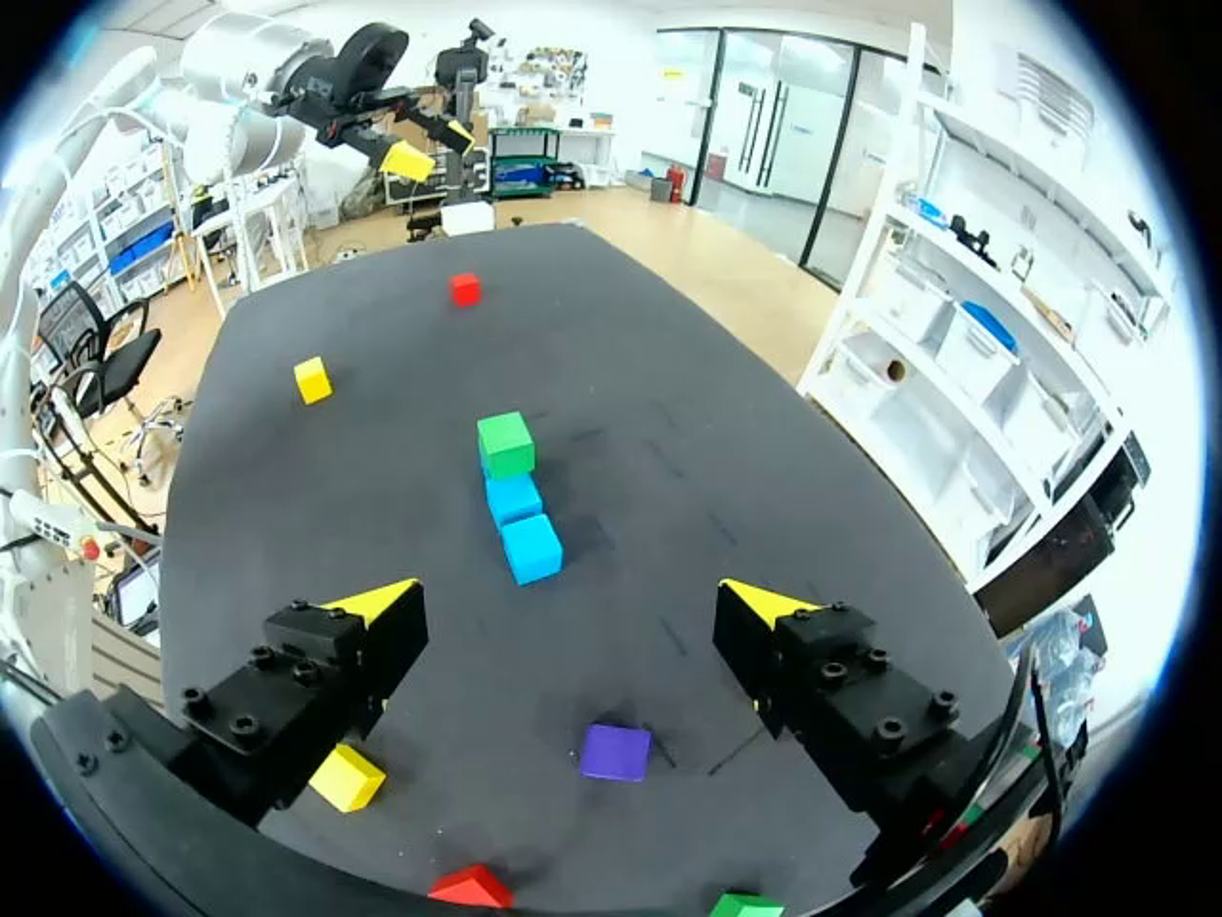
Q: If the yellow cube near [312, 373] were stacked directly on top of the blue cube near [531, 545], which way would the yellow cube near [312, 373] have to shift sideways in the image: left or right?
[1] right
[2] left
A: 1
Q: To bring the camera into contact with one of the yellow cube near [312, 373] or the purple cube near [613, 753], which needs less travel?
[1] the purple cube
[2] the yellow cube
A: 1
Q: For a viewer looking at a mirror reflection of this photo, which item sits on the right-hand side, the yellow cube near [312, 373] or the green cube near [506, 447]?
[1] the green cube
[2] the yellow cube
A: 2
